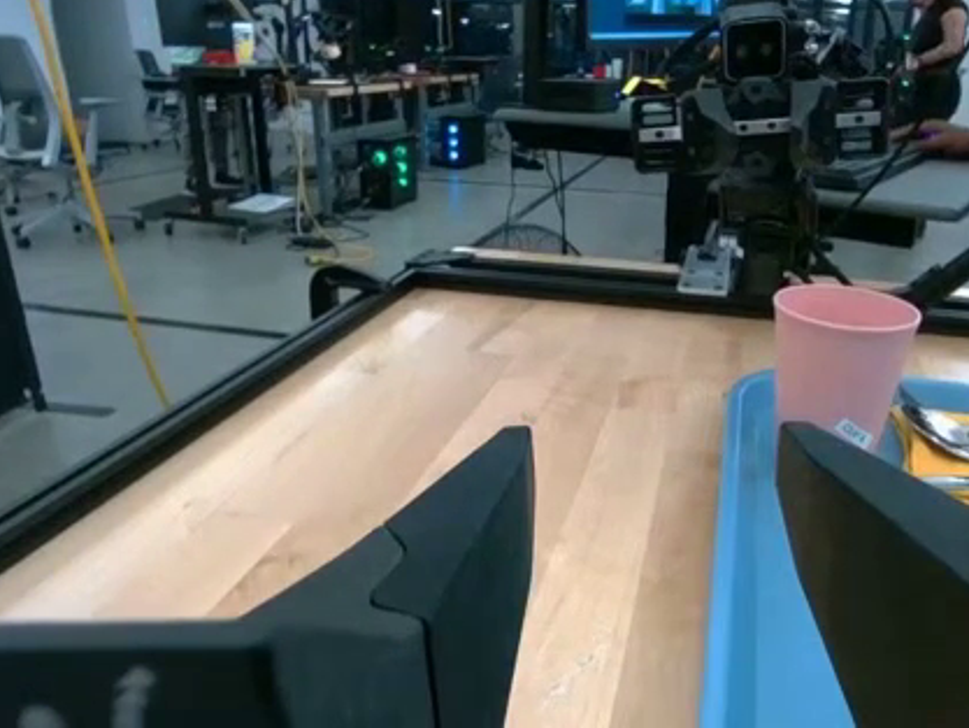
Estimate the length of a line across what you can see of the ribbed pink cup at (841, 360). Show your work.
Actual size ≈ 6.9 cm
Endpoints: (778, 341), (897, 378)
Size in pixels = √((897 − 778)² + (378 − 341)²) = 125 px
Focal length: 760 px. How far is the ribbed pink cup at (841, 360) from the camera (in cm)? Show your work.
Depth = focal length × actual size / size in pixels = 760 × 6.9 / 125 = 42.0 cm
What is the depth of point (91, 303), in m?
3.20
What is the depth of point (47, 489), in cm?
40.5
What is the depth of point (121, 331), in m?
2.96
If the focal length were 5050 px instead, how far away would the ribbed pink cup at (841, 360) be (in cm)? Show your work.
Depth = focal length × actual size / size in pixels = 5050 × 6.9 / 125 = 278.8 cm
